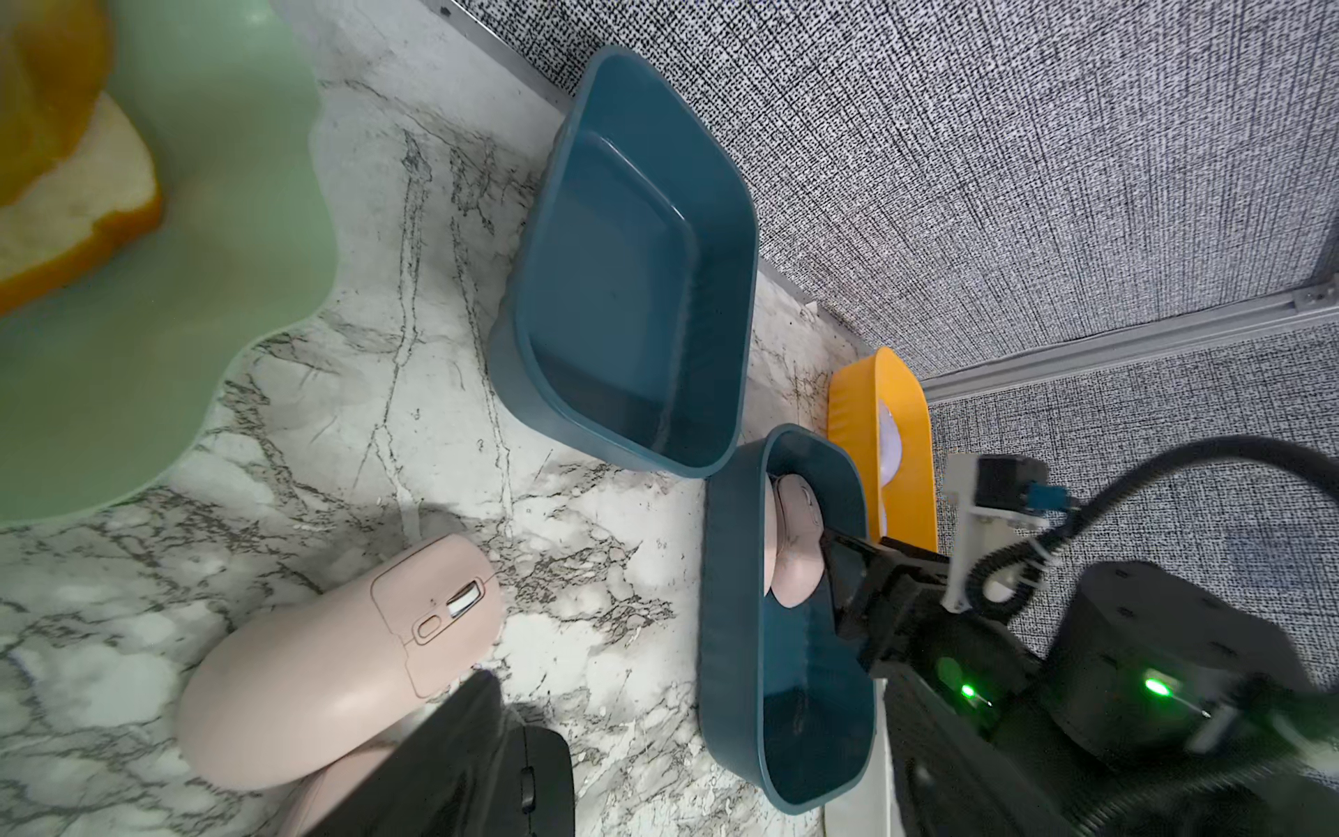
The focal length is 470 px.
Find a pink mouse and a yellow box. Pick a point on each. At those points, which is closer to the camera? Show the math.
Pink mouse: at (328, 667), depth ≈ 16.9 cm
Yellow box: at (876, 379), depth ≈ 48.3 cm
Depths: 16.9 < 48.3
Closer: pink mouse
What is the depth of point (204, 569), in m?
0.172
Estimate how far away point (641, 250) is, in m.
0.359
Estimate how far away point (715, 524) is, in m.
0.341
